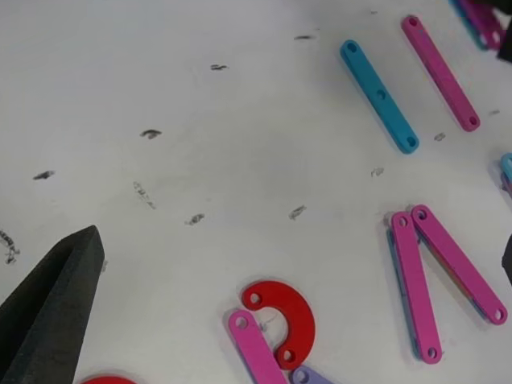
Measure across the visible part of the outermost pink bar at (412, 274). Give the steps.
Real size ~ 13.1 cm
Opposite edges: (399, 213), (432, 363)
Apparent size = sqrt((432 - 399)**2 + (363 - 213)**2) = 154 px
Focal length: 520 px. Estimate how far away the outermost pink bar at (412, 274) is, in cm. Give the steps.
Distance = focal length * real size / apparent size = 520 * 13.1 / 154 = 44.2 cm
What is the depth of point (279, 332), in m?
0.405
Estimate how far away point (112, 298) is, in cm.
37.1
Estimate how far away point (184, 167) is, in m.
0.410
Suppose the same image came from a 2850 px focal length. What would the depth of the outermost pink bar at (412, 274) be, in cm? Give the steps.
Distance = focal length * real size / apparent size = 2850 * 13.1 / 154 = 242.4 cm
